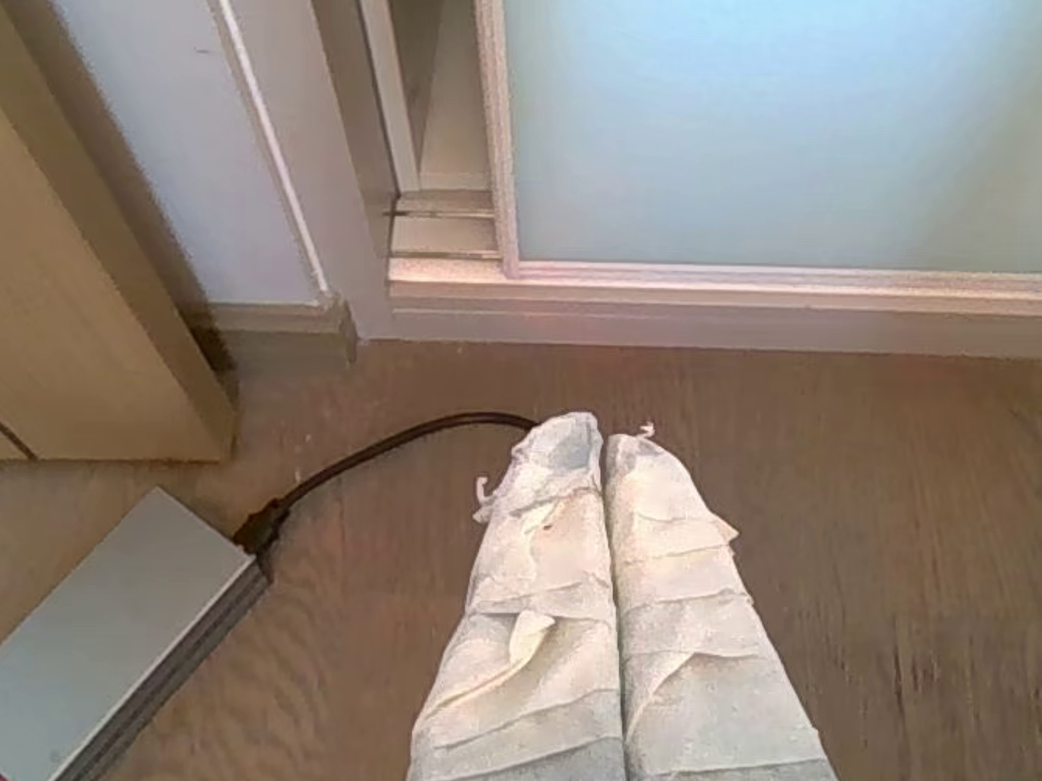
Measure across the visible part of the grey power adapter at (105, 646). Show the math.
Actual size ≈ 10.7 cm
Endpoints: (50, 594), (163, 702)
Size in the image = √((163 - 50)² + (702 - 594)²) = 156 px
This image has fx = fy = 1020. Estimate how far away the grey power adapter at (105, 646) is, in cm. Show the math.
Depth = focal length × actual size / size in the image = 1020 × 10.7 / 156 = 70.0 cm
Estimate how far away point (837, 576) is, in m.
0.748
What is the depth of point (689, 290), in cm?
78.2
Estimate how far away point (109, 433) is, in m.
0.734
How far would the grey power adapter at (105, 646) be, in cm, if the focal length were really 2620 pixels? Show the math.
Depth = focal length × actual size / size in the image = 2620 × 10.7 / 156 = 179.7 cm
